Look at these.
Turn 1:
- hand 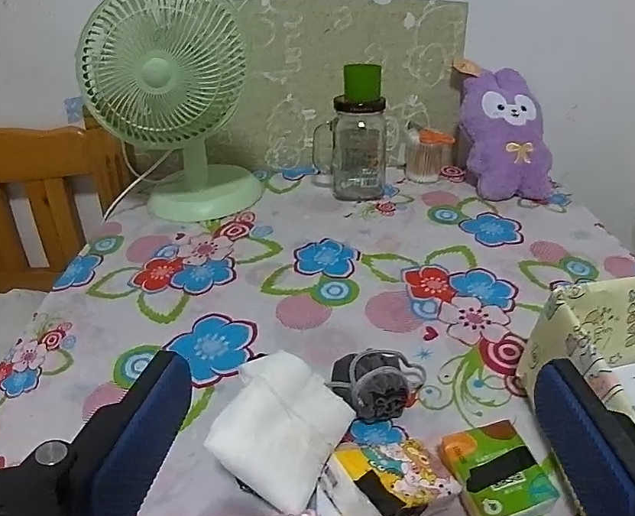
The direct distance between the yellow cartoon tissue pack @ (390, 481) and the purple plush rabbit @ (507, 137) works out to 541mm.
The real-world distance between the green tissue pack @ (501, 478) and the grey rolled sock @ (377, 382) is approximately 108mm.
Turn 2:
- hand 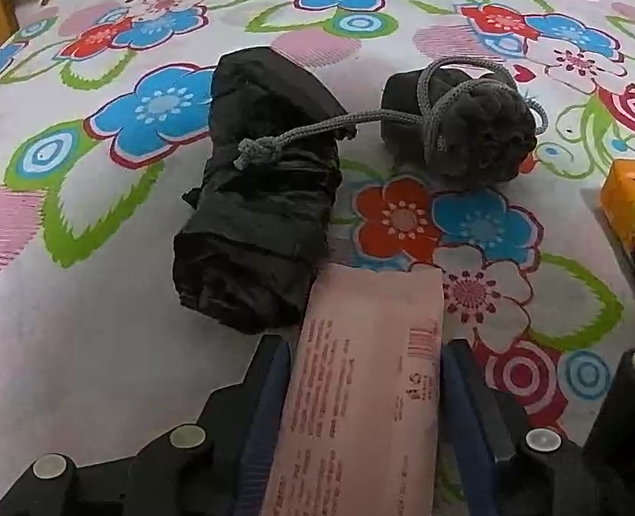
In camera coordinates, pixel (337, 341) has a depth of 125mm.
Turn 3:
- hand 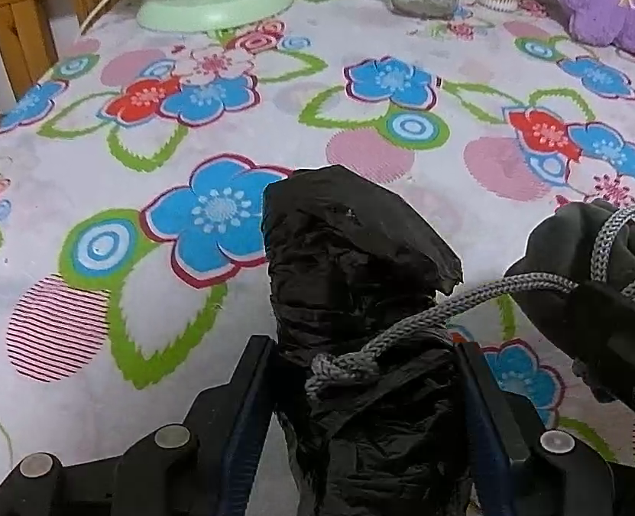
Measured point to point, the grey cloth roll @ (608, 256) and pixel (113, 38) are 472mm apart.
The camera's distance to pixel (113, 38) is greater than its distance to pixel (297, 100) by 91mm.
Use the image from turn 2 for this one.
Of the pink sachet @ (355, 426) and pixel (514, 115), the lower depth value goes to the pink sachet @ (355, 426).
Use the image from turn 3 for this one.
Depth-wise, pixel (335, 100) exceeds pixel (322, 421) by 224mm.
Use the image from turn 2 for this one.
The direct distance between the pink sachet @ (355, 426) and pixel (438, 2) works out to 305mm.
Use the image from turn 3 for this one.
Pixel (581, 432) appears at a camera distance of 161mm.
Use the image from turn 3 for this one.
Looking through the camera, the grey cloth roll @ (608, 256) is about 102mm away.
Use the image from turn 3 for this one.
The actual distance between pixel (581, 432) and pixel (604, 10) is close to 468mm.
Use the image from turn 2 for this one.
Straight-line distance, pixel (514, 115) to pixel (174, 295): 128mm.
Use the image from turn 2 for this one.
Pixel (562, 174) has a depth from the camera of 174mm.
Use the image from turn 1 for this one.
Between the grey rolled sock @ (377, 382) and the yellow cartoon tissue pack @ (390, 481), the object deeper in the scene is the grey rolled sock.
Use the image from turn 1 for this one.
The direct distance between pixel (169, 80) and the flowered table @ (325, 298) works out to 295mm.
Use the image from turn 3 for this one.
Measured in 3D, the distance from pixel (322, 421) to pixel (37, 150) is 295mm.
